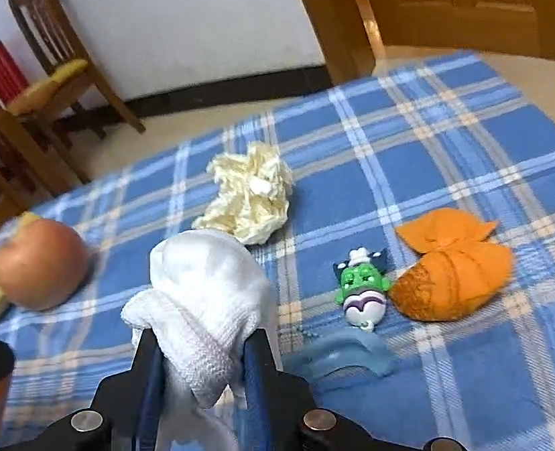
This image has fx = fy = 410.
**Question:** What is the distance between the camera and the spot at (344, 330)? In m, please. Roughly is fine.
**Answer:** 0.19 meters

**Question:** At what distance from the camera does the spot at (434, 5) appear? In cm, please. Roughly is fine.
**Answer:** 130 centimeters

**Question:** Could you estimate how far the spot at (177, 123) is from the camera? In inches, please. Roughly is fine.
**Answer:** 70 inches

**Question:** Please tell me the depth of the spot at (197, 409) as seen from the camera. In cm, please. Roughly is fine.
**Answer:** 11 centimeters

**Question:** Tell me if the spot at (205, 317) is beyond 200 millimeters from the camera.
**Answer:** No

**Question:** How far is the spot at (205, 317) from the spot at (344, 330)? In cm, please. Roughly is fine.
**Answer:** 9 centimeters

